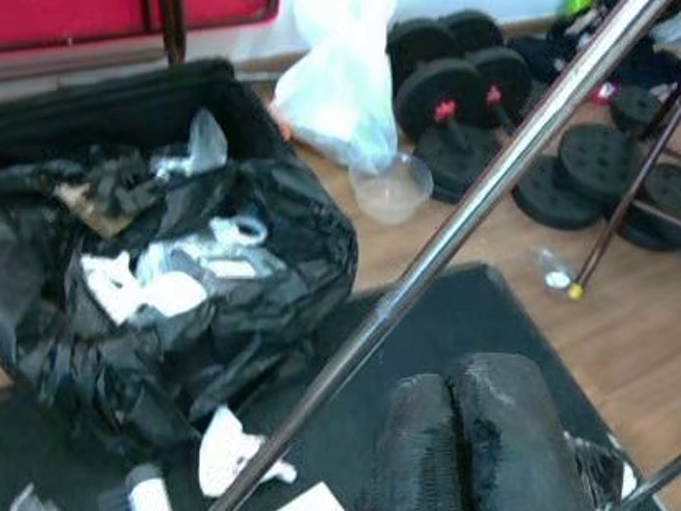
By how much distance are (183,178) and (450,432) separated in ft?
3.187

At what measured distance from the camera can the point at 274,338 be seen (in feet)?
2.885

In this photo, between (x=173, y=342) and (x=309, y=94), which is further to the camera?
(x=309, y=94)

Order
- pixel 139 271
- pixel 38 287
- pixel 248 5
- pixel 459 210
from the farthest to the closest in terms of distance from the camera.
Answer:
pixel 248 5, pixel 139 271, pixel 38 287, pixel 459 210

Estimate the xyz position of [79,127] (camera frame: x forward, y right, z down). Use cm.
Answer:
(96.1, -35.2, -17.4)

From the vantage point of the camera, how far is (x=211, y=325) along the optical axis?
84.4 cm

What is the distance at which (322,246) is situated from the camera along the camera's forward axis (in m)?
0.941

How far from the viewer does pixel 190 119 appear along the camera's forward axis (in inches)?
41.28

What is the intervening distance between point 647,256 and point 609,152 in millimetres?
250

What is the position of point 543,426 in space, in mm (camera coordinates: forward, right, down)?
(75, 24, 20)

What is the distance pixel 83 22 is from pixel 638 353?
108.9cm

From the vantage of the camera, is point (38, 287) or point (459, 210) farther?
point (38, 287)

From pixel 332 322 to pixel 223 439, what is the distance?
0.913 feet

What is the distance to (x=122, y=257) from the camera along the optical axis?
95.2cm

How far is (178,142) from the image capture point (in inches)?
41.93

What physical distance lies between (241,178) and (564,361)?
0.596m

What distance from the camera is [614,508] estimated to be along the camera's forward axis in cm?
83.5

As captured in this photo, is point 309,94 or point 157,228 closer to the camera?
point 157,228

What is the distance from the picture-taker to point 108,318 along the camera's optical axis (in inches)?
34.64

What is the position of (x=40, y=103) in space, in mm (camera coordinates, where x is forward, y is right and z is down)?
(911, -382, -195)

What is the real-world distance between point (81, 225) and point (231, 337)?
0.914 ft

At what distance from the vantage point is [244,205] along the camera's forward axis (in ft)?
3.354

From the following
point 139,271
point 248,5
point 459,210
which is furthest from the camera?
point 248,5
